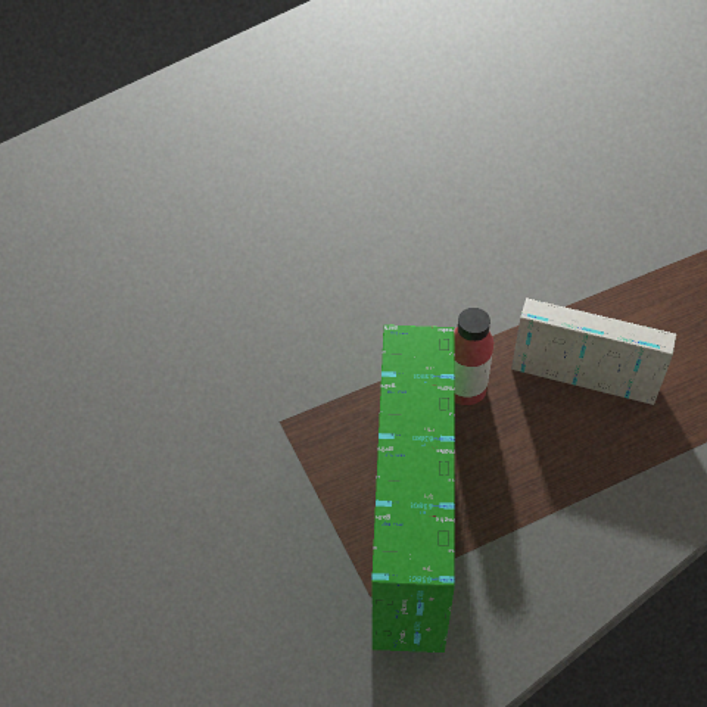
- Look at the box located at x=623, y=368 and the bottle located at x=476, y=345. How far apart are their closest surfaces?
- 0.03 m
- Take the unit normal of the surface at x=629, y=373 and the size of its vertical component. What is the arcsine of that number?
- 0 degrees
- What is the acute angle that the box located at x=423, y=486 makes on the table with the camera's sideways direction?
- 87 degrees
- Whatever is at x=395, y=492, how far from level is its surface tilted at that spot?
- 0 degrees
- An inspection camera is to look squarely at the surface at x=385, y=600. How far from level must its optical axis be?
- 0 degrees
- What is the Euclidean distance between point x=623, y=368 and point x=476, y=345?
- 0.15 m
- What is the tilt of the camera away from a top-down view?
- 36 degrees
